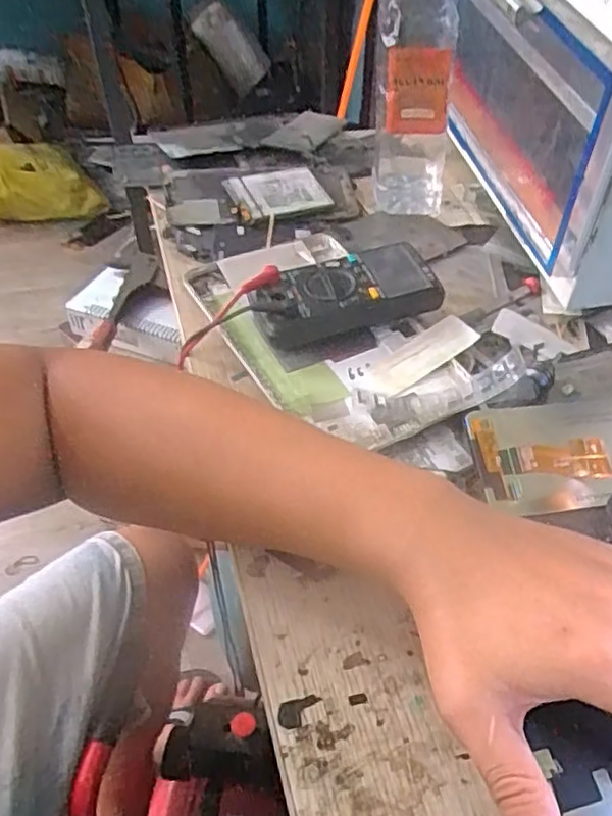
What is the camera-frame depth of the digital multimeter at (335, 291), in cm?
48.0
